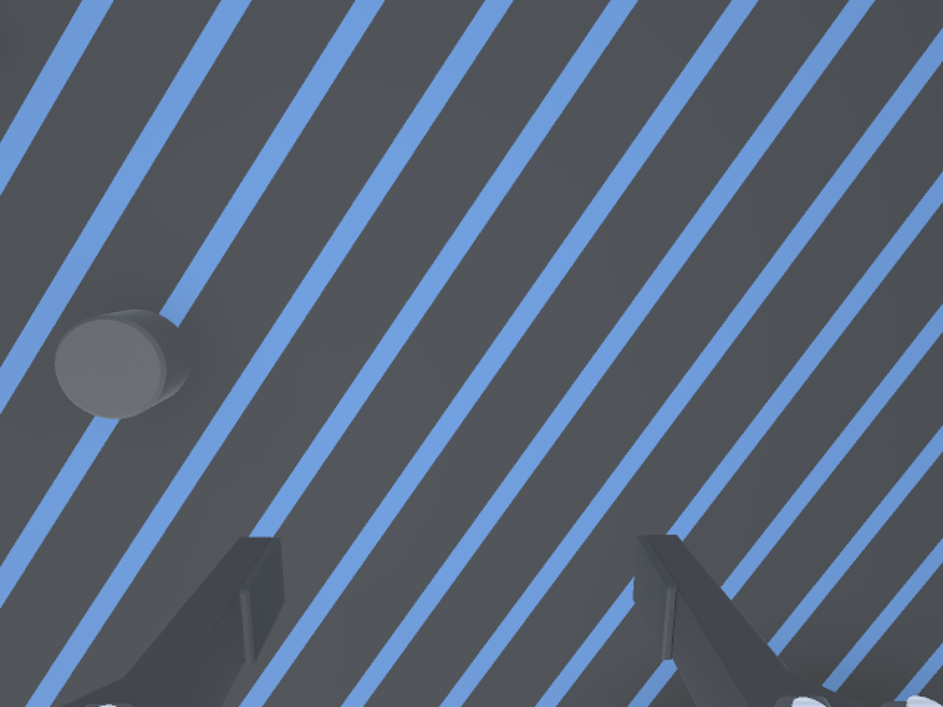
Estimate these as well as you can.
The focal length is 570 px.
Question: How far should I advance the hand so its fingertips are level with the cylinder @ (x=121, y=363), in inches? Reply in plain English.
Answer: Along the gripper's pointing direction, the cylinder @ (x=121, y=363) lies ahead of the fingertips by 2.3 in.

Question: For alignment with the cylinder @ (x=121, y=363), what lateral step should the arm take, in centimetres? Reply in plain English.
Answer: Measured sideways from the fingers, the position of the cylinder @ (x=121, y=363) is 10.1 cm left.

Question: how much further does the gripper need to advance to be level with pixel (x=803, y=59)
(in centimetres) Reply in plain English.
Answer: Only counting the approach direction, pixel (x=803, y=59) is forward of the fingertip plane by 9.5 cm.

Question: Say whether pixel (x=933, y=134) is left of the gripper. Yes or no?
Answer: no

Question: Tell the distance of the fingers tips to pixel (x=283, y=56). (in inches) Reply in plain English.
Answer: The gap from the gripper tips to pixel (x=283, y=56) is around 6.3 in.

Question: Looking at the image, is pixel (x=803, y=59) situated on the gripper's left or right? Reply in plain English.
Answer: Pixel (x=803, y=59) is positioned to the gripper's right.

